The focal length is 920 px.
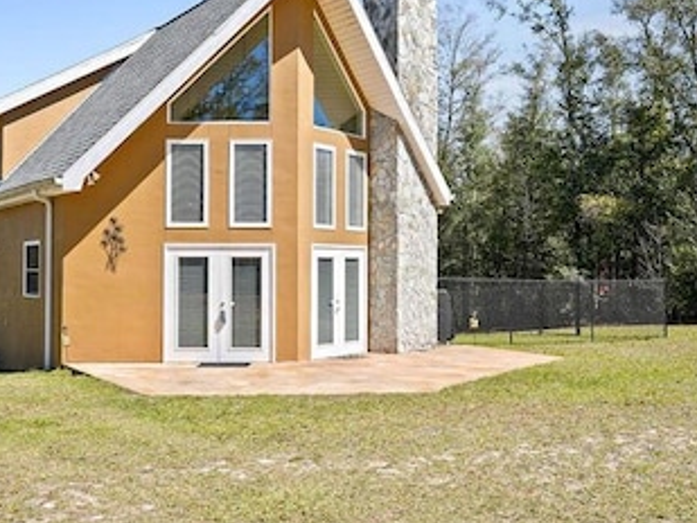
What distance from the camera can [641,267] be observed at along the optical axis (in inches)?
1153

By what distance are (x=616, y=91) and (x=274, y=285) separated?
19448 millimetres

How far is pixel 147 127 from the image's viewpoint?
591 inches

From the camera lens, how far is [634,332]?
22.2 meters

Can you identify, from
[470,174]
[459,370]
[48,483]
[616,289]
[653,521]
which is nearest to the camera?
[653,521]

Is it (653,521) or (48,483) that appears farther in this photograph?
(48,483)

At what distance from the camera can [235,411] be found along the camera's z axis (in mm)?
10658

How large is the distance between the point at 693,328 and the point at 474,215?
10239 mm

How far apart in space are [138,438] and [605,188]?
77.9 feet

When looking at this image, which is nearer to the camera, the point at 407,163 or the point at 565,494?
the point at 565,494

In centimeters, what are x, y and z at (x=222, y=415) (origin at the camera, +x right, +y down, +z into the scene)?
(-141, 172, 1042)

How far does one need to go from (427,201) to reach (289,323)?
415 centimetres

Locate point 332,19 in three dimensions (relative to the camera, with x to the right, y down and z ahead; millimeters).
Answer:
(-270, -4234, 15964)

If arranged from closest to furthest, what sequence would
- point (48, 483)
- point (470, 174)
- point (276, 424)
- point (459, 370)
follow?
point (48, 483) → point (276, 424) → point (459, 370) → point (470, 174)

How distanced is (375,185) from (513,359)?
3992 millimetres

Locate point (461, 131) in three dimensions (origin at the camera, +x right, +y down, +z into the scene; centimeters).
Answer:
(416, -478, 3360)

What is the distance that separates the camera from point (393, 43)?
17034mm

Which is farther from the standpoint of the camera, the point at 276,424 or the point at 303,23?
the point at 303,23

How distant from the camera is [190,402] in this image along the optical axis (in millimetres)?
11254

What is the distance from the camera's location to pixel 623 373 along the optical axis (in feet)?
45.3

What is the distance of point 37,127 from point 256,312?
7467mm

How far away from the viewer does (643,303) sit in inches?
882

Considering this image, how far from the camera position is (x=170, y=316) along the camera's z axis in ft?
49.4
